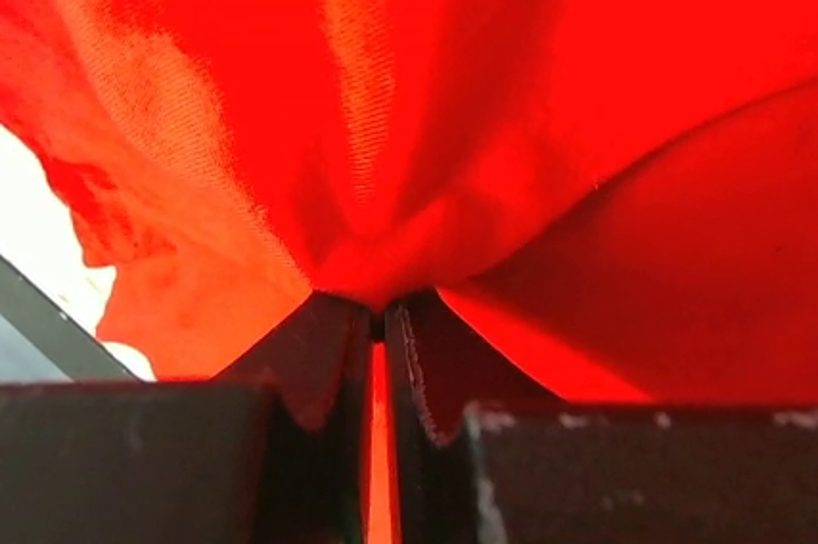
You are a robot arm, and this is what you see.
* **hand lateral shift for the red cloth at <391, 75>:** 0.2 cm to the right.
